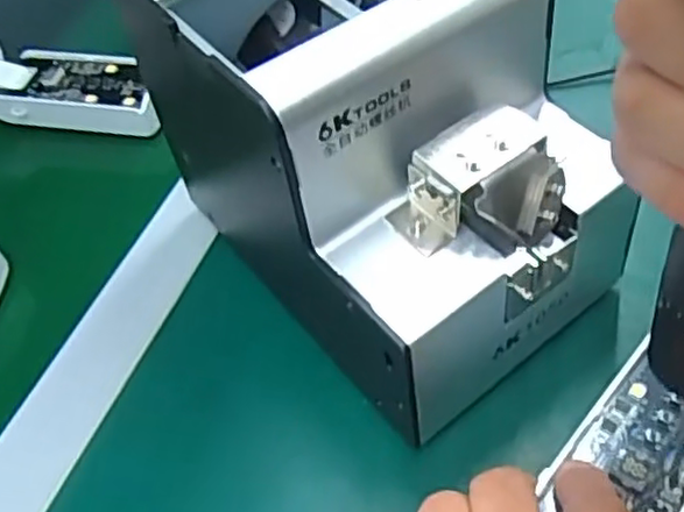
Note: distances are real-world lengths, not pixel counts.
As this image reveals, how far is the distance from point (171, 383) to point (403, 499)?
11.3cm

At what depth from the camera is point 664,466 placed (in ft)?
0.867

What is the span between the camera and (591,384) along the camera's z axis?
1.058ft

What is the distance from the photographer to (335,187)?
0.289 metres

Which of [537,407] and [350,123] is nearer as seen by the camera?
[350,123]

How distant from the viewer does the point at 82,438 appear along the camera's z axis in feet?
1.080

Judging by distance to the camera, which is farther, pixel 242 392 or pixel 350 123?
pixel 242 392

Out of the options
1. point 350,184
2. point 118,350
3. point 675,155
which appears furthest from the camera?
point 118,350

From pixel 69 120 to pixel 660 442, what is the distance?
1.215 ft

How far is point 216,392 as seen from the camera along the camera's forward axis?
0.342 meters

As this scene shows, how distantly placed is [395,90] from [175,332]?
168 mm

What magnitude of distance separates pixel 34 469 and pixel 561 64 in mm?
350

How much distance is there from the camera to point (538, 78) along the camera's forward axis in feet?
0.996

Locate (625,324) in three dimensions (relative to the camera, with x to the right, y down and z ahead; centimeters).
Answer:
(12.7, 3.0, 33.4)

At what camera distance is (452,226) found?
27.2cm

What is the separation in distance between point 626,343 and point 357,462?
0.417 feet

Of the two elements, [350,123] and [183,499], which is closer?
[350,123]

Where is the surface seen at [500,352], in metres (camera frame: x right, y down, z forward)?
(0.064, 0.038, 0.303)

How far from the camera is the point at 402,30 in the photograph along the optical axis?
0.251 metres

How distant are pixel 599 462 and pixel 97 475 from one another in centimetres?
19.6

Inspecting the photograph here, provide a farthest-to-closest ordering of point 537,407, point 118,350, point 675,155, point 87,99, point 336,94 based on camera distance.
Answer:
point 87,99 > point 118,350 > point 537,407 > point 336,94 > point 675,155

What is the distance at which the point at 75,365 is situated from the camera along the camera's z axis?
35.1 cm

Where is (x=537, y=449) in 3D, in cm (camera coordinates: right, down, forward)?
(8.1, 8.0, 31.4)
